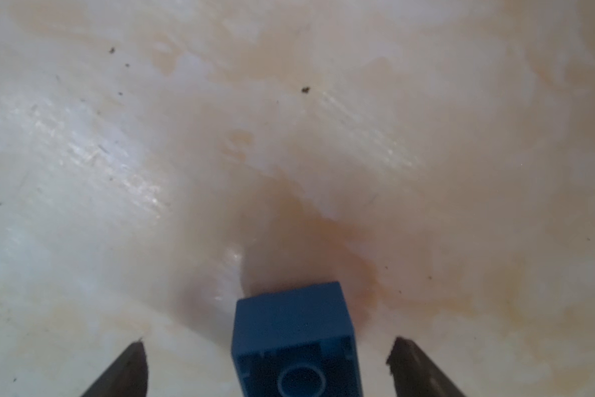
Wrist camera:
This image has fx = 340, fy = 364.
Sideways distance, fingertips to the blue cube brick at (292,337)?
0.7 cm right
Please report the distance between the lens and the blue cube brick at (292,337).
8.8 cm
